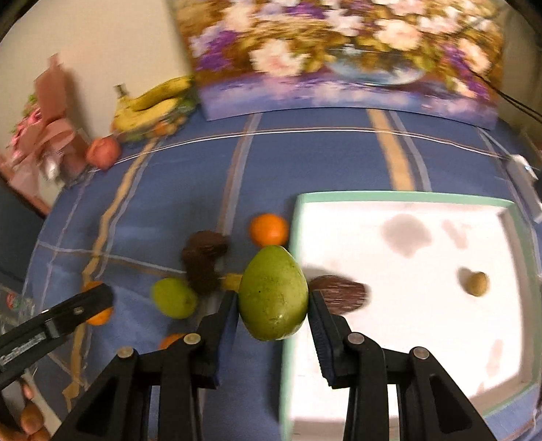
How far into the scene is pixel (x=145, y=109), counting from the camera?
Roughly 0.390 meters from the viewpoint.
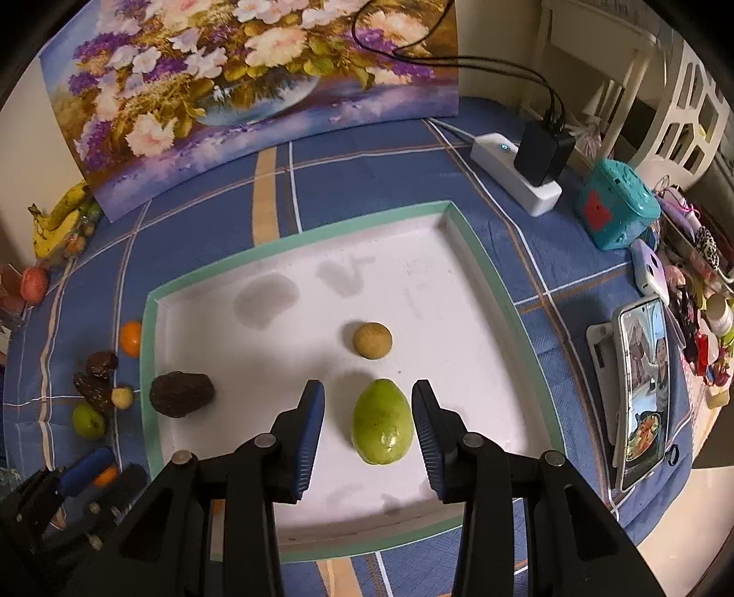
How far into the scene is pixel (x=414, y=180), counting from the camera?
Roughly 0.272 meters from the viewpoint.
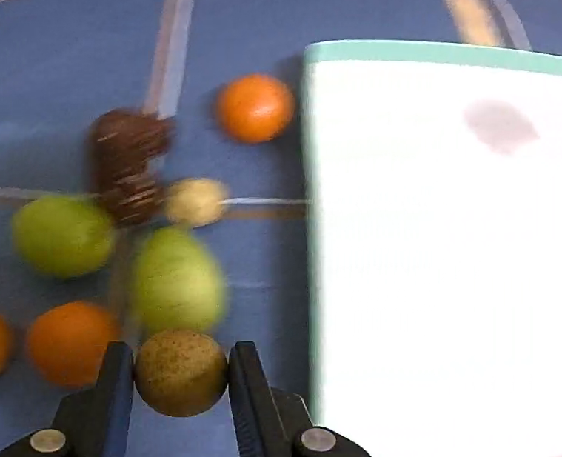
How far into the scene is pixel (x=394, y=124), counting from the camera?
Roughly 0.240 meters from the viewpoint.
